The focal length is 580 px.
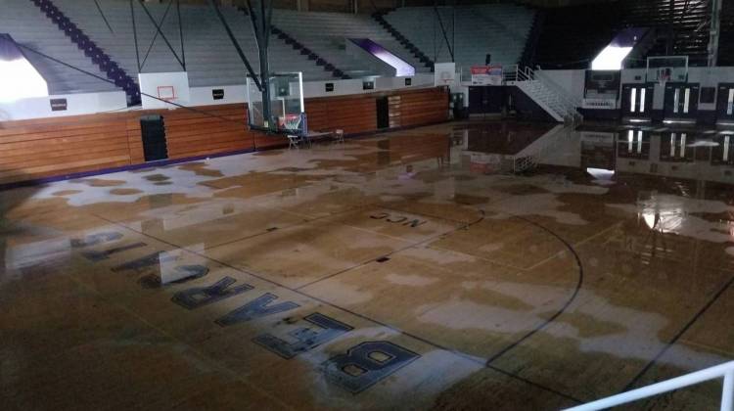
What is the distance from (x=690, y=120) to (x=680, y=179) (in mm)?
10832

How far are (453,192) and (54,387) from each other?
306 inches

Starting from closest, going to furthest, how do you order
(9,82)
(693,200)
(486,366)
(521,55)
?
(486,366) < (693,200) < (9,82) < (521,55)

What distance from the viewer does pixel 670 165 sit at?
12.8 meters

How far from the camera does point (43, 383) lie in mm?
4613

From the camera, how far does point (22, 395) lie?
4434 millimetres

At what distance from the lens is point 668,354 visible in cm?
476

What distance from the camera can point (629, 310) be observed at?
5617 mm

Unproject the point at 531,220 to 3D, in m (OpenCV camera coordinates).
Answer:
(2.54, 0.23, 8.84)

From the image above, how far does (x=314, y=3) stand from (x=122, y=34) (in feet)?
33.6

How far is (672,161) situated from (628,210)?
5.14m

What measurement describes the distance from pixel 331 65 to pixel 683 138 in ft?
41.8

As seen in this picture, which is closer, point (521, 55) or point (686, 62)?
point (686, 62)

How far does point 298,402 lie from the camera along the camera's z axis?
168 inches

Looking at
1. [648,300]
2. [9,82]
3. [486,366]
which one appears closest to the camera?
[486,366]

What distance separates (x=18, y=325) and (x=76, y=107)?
377 inches

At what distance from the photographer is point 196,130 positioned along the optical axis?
619 inches

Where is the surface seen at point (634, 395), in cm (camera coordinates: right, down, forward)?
(94, 67, 201)

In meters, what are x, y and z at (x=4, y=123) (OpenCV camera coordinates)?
(-7.91, -1.78, 12.54)

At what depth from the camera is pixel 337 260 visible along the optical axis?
7.33 metres

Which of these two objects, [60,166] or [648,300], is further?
[60,166]

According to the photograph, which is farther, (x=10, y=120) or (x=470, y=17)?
(x=470, y=17)

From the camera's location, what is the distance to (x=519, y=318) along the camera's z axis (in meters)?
5.54
